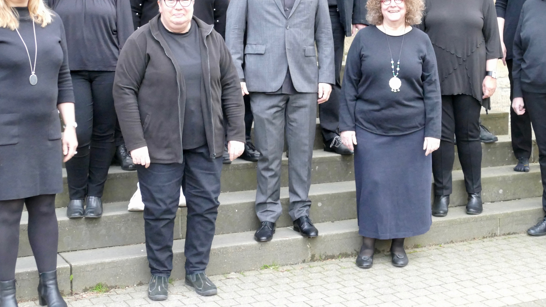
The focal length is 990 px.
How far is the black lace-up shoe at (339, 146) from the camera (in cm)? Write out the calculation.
Edges: (324, 144), (353, 152)
Actual size parallel to the image plane: about 18.7 cm
Size in the image = sqrt((353 - 324)^2 + (152 - 144)^2) = 30 px
Depth = focal length * actual size / size in the image = 990 * 18.7 / 30 = 617.1 cm
